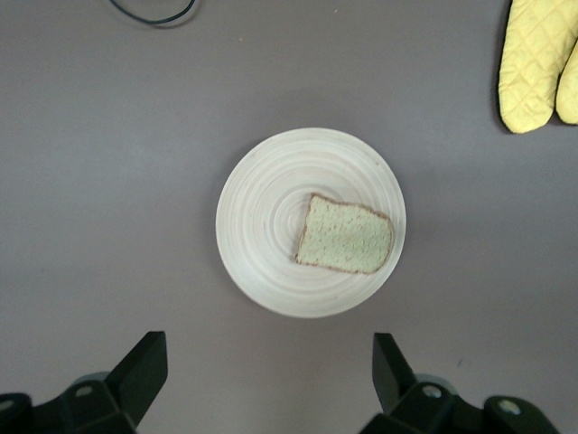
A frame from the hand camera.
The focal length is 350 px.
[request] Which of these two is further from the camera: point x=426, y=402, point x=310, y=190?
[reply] Point x=310, y=190
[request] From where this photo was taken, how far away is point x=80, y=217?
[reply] About 0.563 m
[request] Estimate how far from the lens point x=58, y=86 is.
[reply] About 0.533 m
